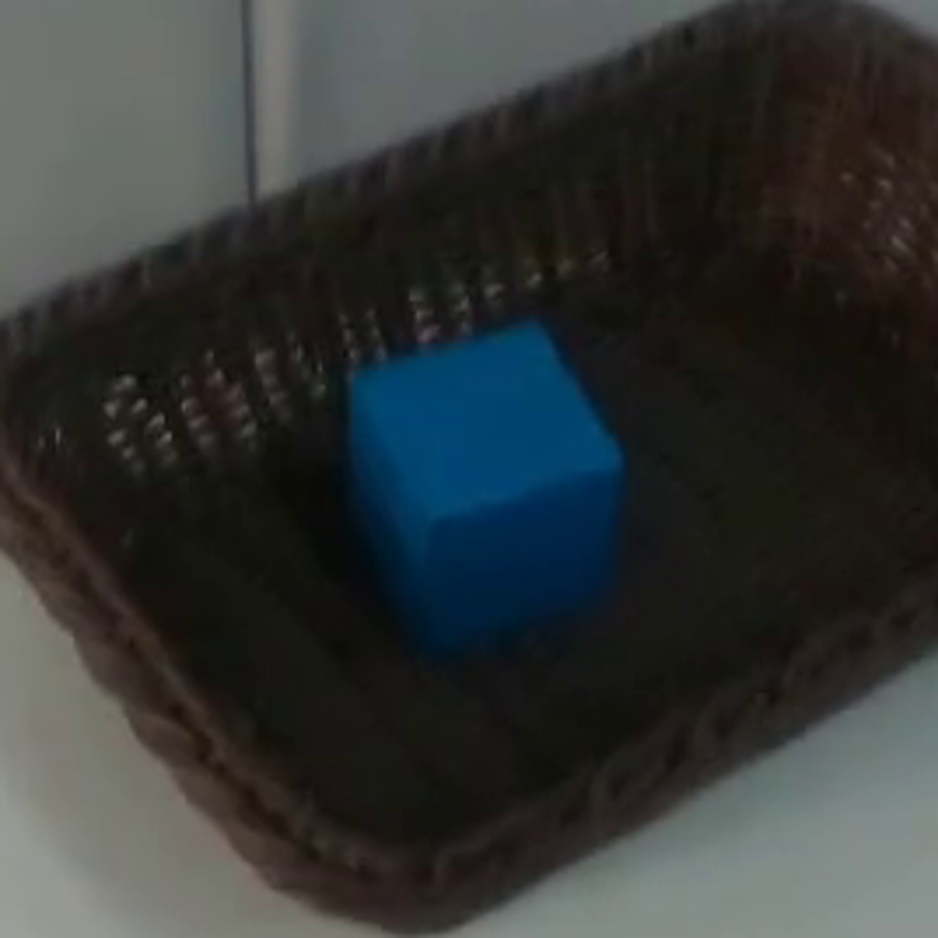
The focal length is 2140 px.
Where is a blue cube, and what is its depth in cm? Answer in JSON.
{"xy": [481, 488], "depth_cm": 48.4}
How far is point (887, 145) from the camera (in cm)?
57.9
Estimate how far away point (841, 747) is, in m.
0.535
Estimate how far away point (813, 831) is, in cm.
52.0
